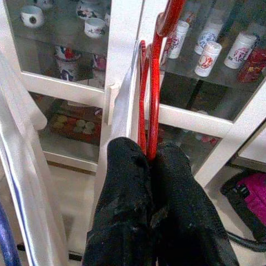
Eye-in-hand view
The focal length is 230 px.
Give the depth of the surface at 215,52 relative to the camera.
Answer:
Roughly 55.7 cm
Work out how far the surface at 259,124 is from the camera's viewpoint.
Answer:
Roughly 61.6 cm
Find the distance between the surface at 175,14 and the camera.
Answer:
Roughly 6.6 cm
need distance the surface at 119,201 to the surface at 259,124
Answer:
Roughly 65.6 cm
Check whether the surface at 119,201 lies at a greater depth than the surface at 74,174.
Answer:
No
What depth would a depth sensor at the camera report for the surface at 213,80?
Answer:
Roughly 59.0 cm
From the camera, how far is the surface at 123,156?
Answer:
Roughly 7.6 cm
